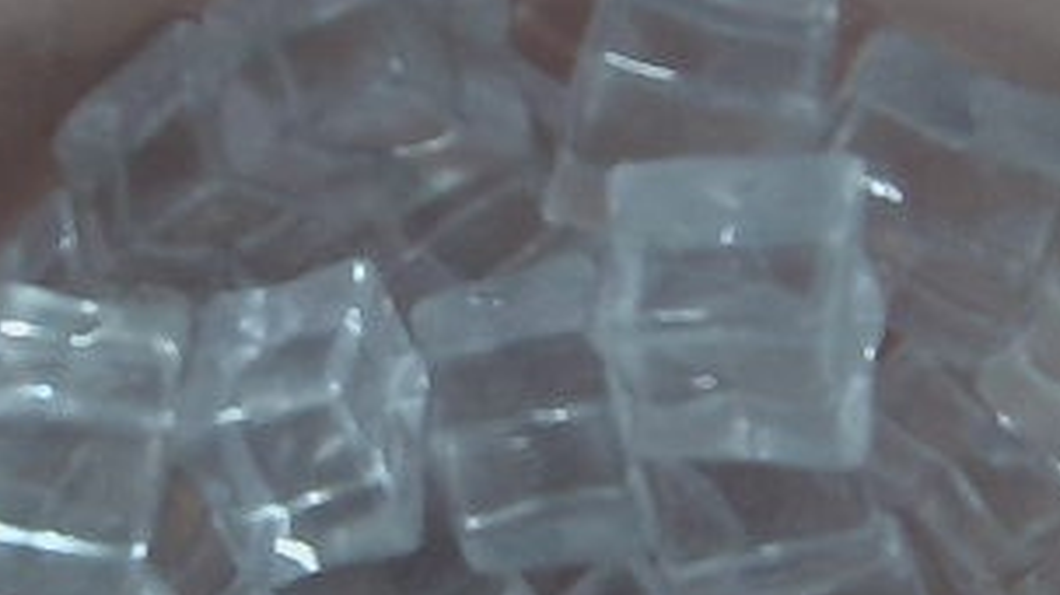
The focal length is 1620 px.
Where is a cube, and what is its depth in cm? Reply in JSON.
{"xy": [704, 57], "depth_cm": 15.1}
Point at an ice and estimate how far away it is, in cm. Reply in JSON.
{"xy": [736, 327], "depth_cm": 15.0}
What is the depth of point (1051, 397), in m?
0.152
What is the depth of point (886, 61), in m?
0.149
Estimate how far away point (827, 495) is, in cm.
16.1
